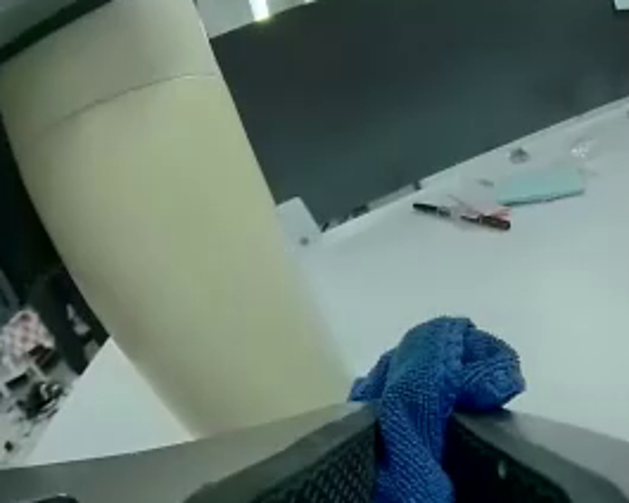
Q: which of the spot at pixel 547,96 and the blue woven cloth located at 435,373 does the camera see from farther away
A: The spot at pixel 547,96.
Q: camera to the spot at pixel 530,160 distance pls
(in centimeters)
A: About 34.4 cm.
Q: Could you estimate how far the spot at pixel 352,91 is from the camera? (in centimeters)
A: About 37.4 cm.
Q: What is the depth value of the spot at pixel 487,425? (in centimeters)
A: About 7.1 cm.
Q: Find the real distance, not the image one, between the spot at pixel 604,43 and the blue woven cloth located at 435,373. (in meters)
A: About 0.559 m.
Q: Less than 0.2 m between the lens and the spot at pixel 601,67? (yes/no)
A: No.
